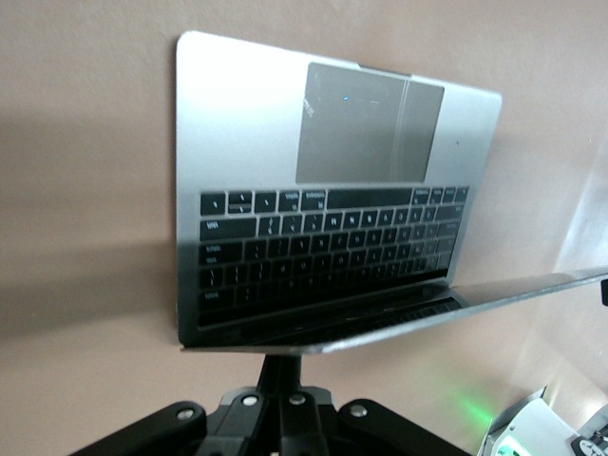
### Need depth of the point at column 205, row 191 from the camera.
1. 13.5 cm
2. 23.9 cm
2

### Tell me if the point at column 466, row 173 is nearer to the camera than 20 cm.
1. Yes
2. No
2

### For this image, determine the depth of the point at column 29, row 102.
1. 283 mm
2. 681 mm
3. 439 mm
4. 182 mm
4

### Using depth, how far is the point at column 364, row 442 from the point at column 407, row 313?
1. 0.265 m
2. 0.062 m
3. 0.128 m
1

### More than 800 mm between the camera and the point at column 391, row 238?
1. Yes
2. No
2

